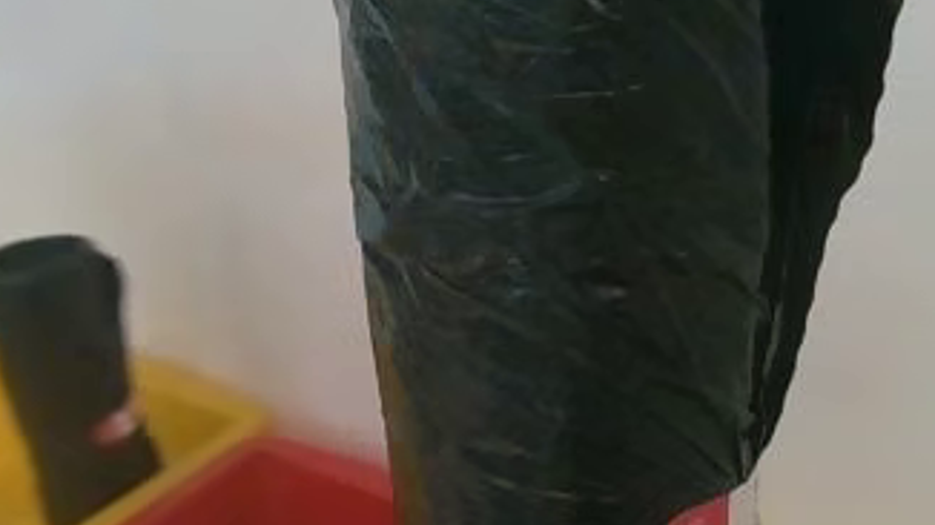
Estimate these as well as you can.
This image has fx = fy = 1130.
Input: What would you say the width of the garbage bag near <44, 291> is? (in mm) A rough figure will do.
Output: 45
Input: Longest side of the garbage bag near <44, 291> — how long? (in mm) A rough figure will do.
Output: 106
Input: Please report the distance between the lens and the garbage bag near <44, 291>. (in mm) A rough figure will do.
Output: 401
